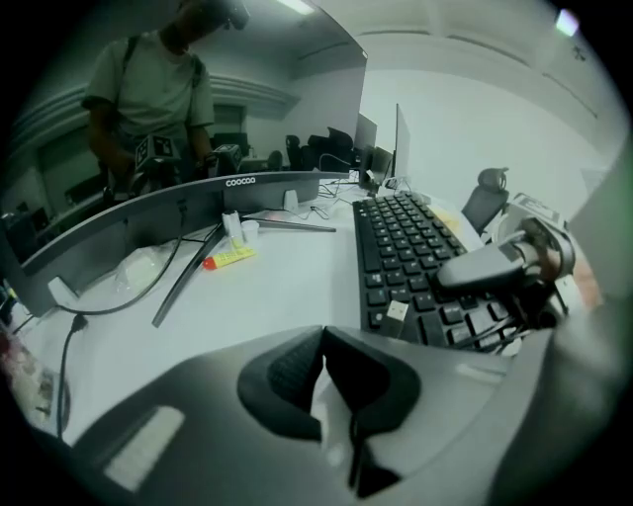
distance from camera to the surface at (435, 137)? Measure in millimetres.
1361mm
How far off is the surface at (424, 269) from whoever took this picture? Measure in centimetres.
12.5cm
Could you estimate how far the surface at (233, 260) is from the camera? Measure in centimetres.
20.2cm
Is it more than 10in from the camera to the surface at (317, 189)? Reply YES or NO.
YES
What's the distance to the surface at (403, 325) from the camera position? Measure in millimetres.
92mm
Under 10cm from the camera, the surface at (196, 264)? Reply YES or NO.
NO
